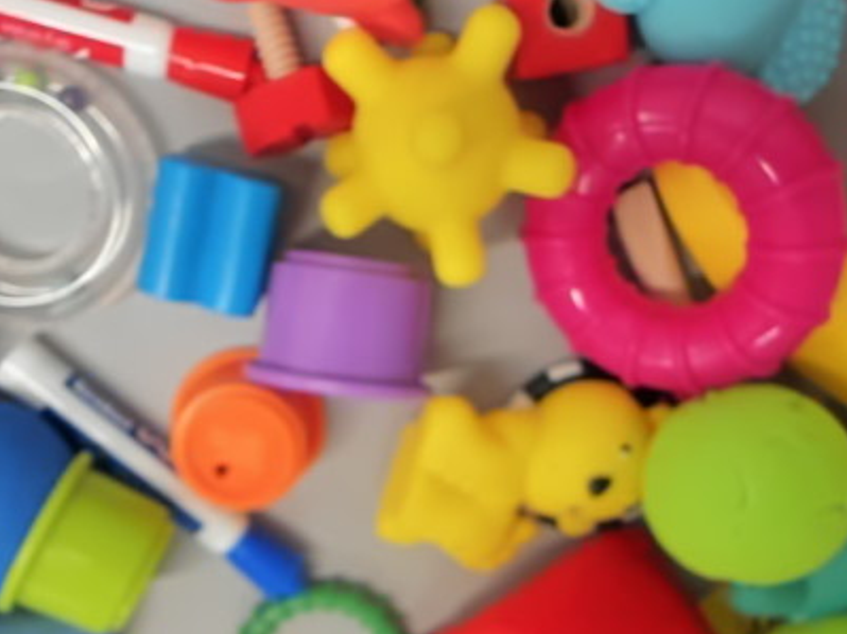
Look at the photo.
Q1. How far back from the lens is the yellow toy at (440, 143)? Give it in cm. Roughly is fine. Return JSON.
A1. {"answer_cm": 28}

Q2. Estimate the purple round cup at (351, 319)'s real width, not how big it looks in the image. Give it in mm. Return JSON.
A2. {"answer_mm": 48}

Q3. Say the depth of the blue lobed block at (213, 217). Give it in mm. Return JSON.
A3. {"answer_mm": 313}

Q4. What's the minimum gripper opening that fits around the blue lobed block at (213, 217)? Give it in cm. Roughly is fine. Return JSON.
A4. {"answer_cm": 4}

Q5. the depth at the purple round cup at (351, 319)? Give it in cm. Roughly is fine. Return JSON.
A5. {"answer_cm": 30}

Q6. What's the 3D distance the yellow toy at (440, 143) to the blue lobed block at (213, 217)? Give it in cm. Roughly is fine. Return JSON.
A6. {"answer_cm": 7}

